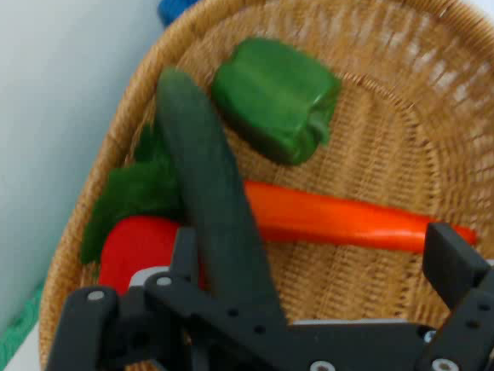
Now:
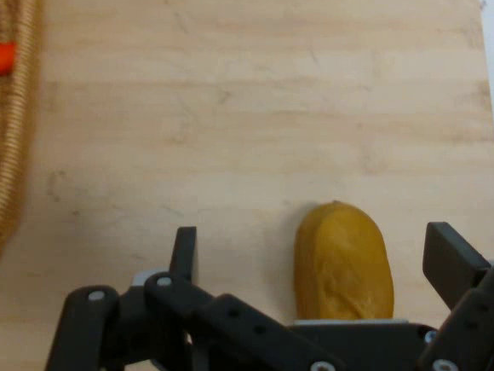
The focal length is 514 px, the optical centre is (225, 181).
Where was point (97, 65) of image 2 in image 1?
out of view
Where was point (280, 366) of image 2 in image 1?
on the gripper
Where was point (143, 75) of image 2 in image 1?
out of view
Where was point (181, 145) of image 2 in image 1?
out of view
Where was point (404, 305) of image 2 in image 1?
out of view
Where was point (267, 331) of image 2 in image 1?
on the gripper
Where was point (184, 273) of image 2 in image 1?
on the gripper
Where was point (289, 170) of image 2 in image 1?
out of view
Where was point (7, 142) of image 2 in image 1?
hidden
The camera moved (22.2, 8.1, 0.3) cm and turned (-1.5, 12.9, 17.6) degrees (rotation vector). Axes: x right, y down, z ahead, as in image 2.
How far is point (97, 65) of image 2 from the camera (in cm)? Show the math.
Same point in image 1: out of view, so can't triangulate
Depth by eye ≈ 38.0 cm
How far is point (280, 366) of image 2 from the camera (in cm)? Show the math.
Same point in image 1: it moves with the camera, so can't triangulate
Depth by eye ≈ 9.6 cm
